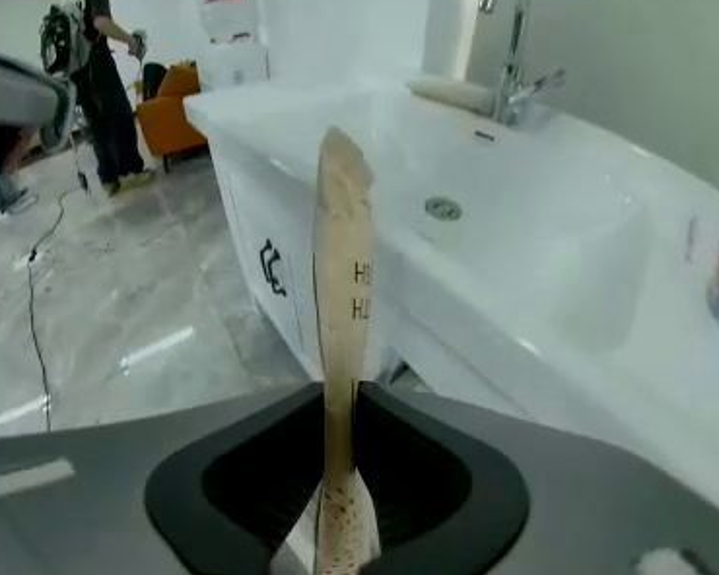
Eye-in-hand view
Question: At what distance from the camera does the point at [550, 39] appear?
Answer: roughly 44.5 cm

Question: Tell me if the long flat tan packet at [341, 337] is nearer to the camera than 15 cm.
Answer: yes

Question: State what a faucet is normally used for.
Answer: It is used to turn a flow of water on and off and direct it into a basin.

Question: How far does the point at [98, 140] lie from the point of view of this shot?
Answer: roughly 141.3 cm

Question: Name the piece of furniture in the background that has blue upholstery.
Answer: The chair there is orange, not blue.

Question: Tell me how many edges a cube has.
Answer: A cube has 12 edges.

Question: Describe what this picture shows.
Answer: A gripper holds a long, flat tan item with dark lettering beside a white sink, with a person standing on a shiny tiled floor in the background.

